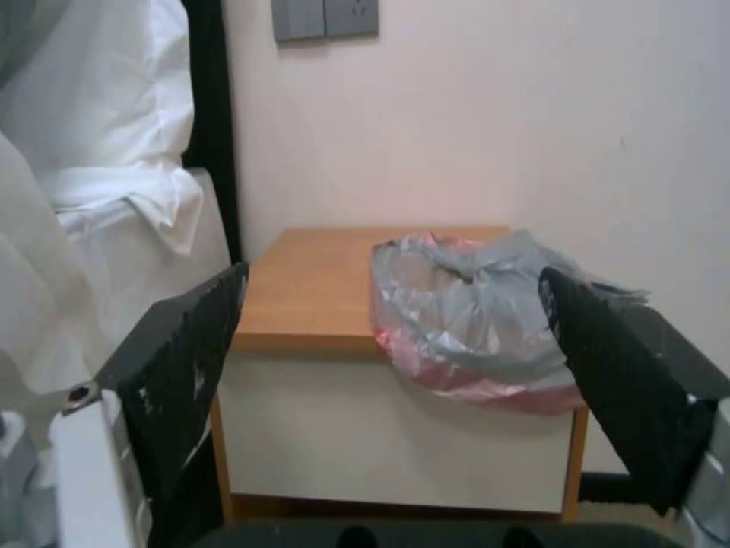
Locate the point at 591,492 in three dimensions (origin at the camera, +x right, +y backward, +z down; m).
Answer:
(0.450, -0.722, 0.325)

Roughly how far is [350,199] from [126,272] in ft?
1.194

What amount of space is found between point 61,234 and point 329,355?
21.6cm

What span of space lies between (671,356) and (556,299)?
0.033m

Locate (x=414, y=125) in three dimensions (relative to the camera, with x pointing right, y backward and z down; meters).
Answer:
(0.082, -0.608, -0.184)

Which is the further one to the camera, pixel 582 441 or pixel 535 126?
pixel 535 126

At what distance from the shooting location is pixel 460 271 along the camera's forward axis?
1.357 feet

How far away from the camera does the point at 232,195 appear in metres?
0.643

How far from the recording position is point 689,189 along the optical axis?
584mm

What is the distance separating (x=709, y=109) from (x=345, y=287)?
0.600 m

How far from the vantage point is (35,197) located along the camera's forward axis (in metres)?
0.185

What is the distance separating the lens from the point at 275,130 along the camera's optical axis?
2.074ft

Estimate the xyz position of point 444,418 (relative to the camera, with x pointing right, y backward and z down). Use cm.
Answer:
(7.9, -36.3, 10.7)

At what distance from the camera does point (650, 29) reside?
541mm

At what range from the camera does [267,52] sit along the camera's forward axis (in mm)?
605

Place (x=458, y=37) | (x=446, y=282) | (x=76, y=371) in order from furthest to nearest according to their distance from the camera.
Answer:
1. (x=458, y=37)
2. (x=446, y=282)
3. (x=76, y=371)

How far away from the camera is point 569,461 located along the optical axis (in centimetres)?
36.5

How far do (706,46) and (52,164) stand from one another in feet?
2.861

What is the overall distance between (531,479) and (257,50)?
0.603 meters

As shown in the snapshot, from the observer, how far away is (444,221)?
0.636m

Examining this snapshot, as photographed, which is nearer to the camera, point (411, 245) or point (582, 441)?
point (582, 441)

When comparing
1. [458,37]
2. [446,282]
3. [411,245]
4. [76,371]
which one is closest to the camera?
[76,371]

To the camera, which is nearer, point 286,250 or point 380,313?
point 380,313
